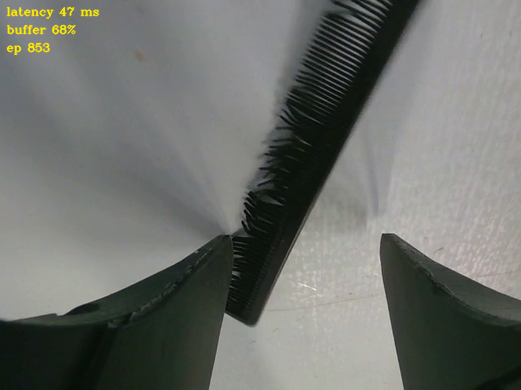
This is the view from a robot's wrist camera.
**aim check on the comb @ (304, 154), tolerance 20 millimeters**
no

